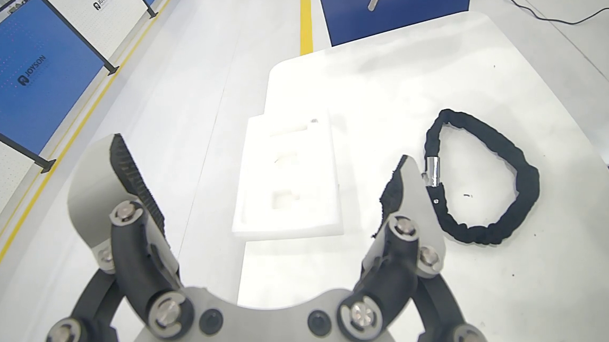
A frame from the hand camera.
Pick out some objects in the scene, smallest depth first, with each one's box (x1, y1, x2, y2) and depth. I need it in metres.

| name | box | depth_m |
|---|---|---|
| black chain lock | [424, 109, 539, 245] | 0.351 |
| white foam tray | [232, 110, 343, 240] | 0.490 |

